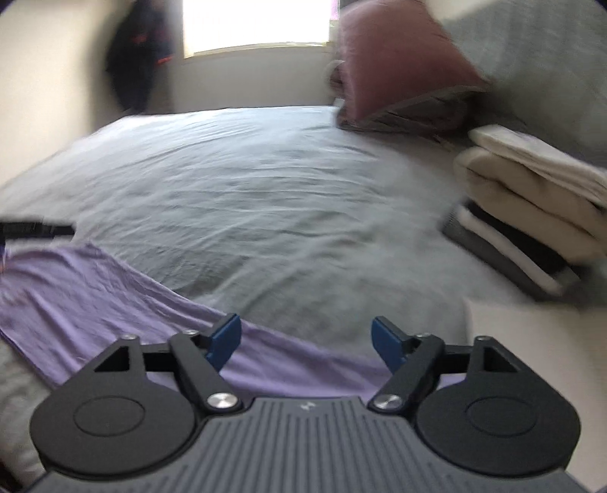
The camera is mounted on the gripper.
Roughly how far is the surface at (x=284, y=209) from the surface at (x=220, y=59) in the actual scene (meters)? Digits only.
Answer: 2.524
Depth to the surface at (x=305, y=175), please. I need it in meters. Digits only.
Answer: 0.514
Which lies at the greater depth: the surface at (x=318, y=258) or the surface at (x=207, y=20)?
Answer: surface at (x=207, y=20)
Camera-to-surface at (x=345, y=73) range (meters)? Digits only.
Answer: 0.768
